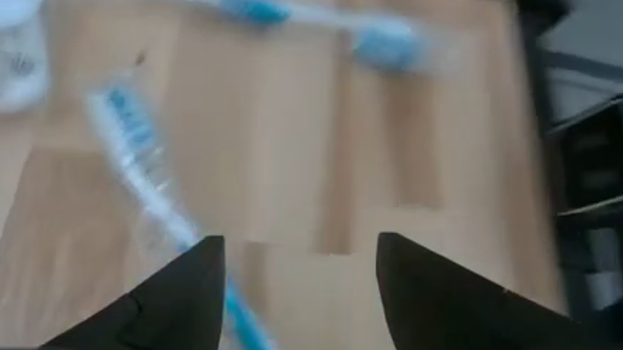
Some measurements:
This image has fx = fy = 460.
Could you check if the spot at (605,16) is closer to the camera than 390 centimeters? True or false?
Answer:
true
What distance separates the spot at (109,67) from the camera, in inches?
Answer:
7.5 inches
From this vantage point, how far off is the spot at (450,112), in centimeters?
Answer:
23.4 centimeters
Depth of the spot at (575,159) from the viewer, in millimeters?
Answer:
220 millimeters
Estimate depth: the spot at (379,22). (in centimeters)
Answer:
23.9 centimeters
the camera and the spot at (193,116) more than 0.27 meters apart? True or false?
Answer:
false
